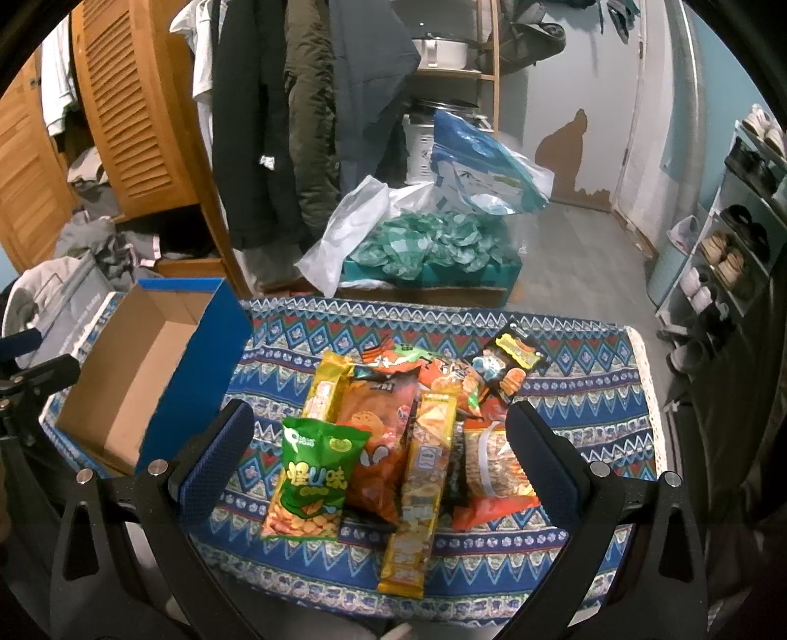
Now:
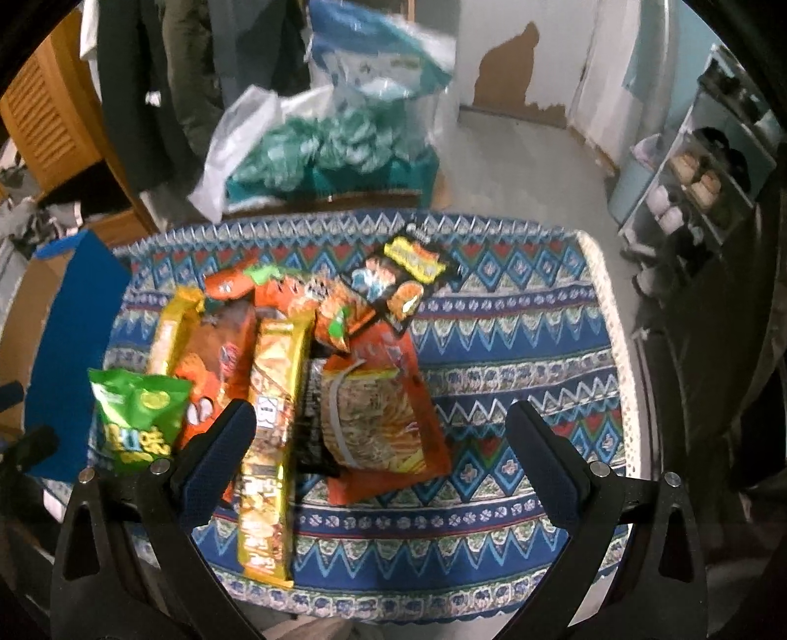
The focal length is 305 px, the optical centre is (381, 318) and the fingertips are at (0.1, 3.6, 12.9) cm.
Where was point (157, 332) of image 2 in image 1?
[312, 389]
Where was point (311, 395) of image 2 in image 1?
[453, 446]
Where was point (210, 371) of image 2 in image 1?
[387, 426]
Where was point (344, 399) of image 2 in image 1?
[492, 446]
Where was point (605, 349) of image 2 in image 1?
[644, 416]
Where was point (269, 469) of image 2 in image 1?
[427, 499]
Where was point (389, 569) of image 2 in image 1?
[496, 577]
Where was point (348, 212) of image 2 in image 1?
[462, 308]
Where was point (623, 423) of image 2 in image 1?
[656, 468]
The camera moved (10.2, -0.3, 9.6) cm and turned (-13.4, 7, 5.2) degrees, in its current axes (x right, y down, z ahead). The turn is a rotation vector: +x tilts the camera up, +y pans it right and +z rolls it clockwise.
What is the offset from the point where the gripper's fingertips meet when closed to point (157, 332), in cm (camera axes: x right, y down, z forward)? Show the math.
Same point in image 1: (312, 389)
Lens distortion: too large to triangulate
Estimated depth ~ 23.6 cm
Right of the camera ~ -21.7 cm
Down from the camera ~ 1.3 cm
Offset = (right, down, depth) - fingertips = (-21.7, 1.3, 23.6) - (0.1, 3.6, 12.9) = (-21.8, -2.3, 10.7) cm
Is that point where the fingertips would close? no
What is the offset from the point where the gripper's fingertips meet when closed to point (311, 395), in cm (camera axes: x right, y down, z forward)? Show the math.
Same point in image 1: (453, 446)
Lens distortion: too large to triangulate
Estimated depth ~ 22.8 cm
Right of the camera ~ -5.5 cm
Down from the camera ~ 6.0 cm
Offset = (right, down, depth) - fingertips = (-5.5, 6.0, 22.8) - (0.1, 3.6, 12.9) = (-5.6, 2.4, 9.9) cm
Is that point where the fingertips would close? no
